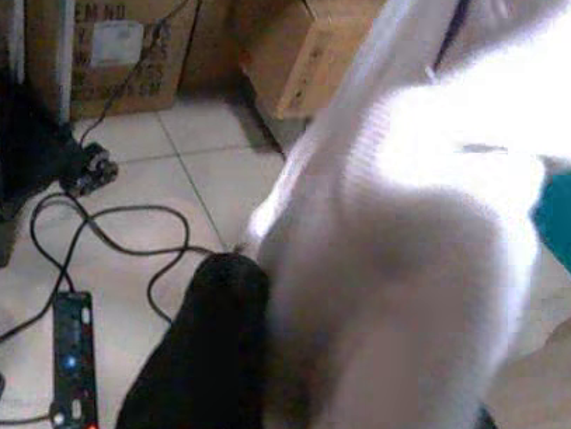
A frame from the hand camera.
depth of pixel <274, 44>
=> 94.9 cm, roughly.
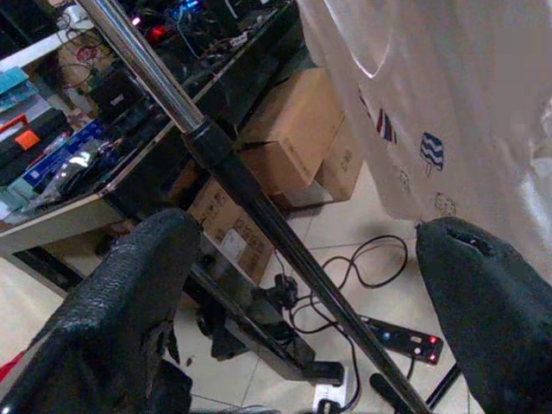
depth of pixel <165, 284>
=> 7.8 cm, roughly.
